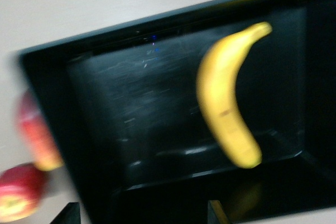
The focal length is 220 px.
Operator: which direction should the robot hand go, and how much, to face the banana seen at (227, 94) straight on
(Unit: m) Format: JSON Positive means right and up.
Robot: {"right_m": 0.094, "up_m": 0.090}
Operator: How much further along its pointing direction must the tool tip go to reach the level of the banana seen at (227, 94)? (Unit: m) Format: JSON
Robot: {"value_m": 0.109}
Operator: my fingertips and the apple seen at (12, 191), less than 0.6 m apart? Format: JSON
Robot: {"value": true}
Operator: Estimate the left/right move needed to align the gripper with the mango seen at (34, 133). (Unit: m) Format: JSON Count right as positive.
Robot: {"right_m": -0.141}
Operator: am I lined up on the box seen at (146, 115) to within 0.03 m
Format: JSON
Robot: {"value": false}
Operator: Approach-axis distance from fingertips to the box seen at (146, 115), please. (Unit: m) Format: JSON
Robot: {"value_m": 0.150}
Operator: vertical offset, wrist-cam image, gripper line to the mango seen at (34, 133)
(Unit: m) Format: JSON Positive means up.
Robot: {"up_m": 0.042}
